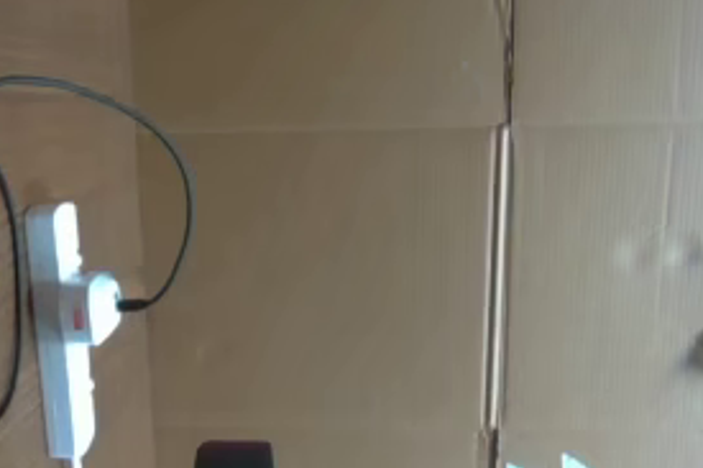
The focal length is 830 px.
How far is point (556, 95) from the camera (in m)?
0.94
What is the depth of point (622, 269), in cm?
98.4
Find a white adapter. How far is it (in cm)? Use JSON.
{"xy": [75, 297], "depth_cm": 62.3}
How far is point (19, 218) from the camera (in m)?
0.61
